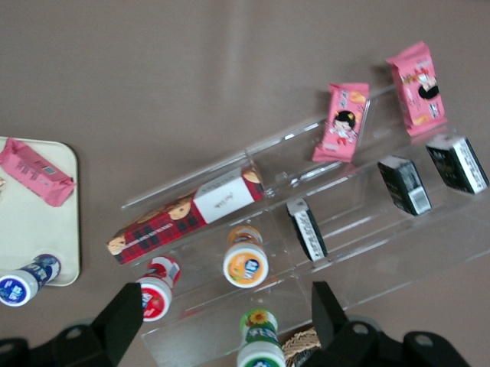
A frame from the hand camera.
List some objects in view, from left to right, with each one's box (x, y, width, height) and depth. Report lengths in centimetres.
pink snack package: [0, 138, 76, 69], 46.9 cm
white tray: [0, 139, 80, 147], 52.6 cm
blue white bottle: [0, 254, 61, 53], 46.0 cm
red plaid cookie box: [107, 166, 158, 98], 40.1 cm
clear plastic tray: [124, 88, 366, 278], 38.2 cm
orange white bottle: [223, 226, 46, 62], 35.8 cm
green white bottle: [237, 308, 49, 59], 32.5 cm
woven straw object: [283, 327, 37, 40], 53.0 cm
pink snack package: [312, 83, 57, 79], 42.7 cm
small black box: [378, 156, 54, 60], 36.6 cm
pink snack package: [387, 42, 60, 94], 41.6 cm
small black box: [426, 134, 62, 59], 36.6 cm

